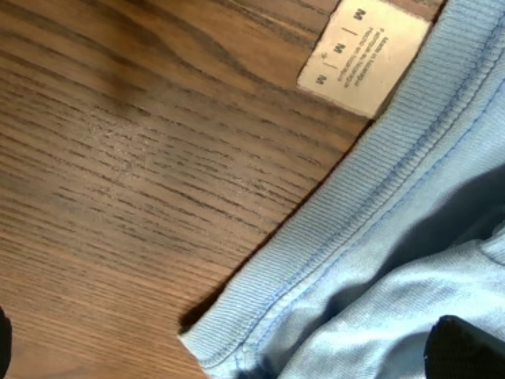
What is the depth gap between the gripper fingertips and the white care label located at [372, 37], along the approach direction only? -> 3.9 cm
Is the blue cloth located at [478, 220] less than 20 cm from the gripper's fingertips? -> yes
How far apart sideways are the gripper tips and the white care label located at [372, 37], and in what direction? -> right: 3.7 cm
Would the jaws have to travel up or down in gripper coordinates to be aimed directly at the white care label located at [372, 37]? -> up
